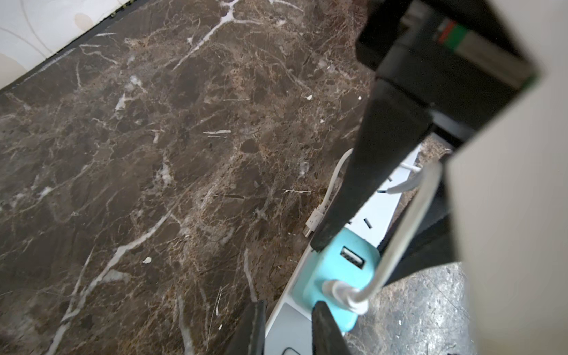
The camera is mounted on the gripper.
* **how much farther the surface at (365, 349) is than the surface at (485, 73):** 0.099m
* **the surface at (428, 337) depth estimate:** 0.167m
* **depth at the surface at (34, 211):** 0.185m
* **the surface at (372, 112) camera range:** 0.075m
